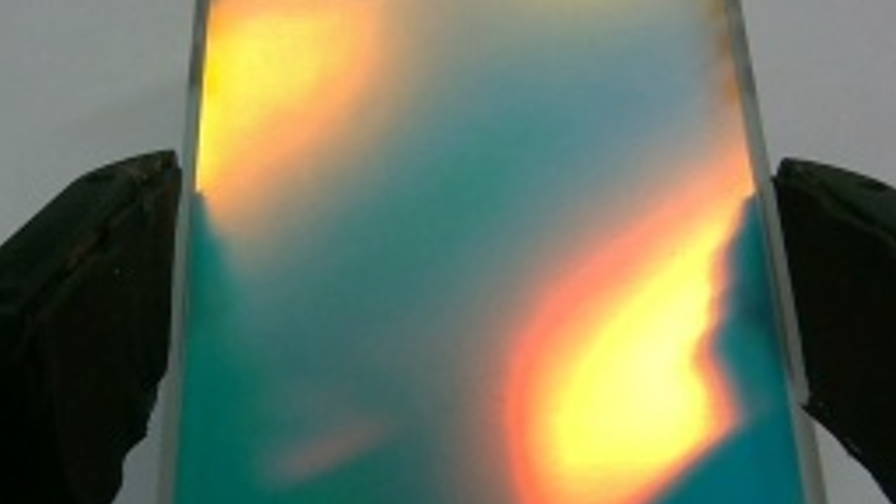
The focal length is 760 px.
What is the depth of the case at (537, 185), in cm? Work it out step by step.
Physical size ≈ 6.3 cm
Opposite edges: (187, 185), (764, 185)
Size in pixels = 764 − 187 = 577 px
Depth = focal length × physical size / size in pixels = 760 × 6.3 / 577 = 8.3 cm
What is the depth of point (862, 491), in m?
0.139
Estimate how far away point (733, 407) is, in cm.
7.7
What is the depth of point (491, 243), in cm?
8.1
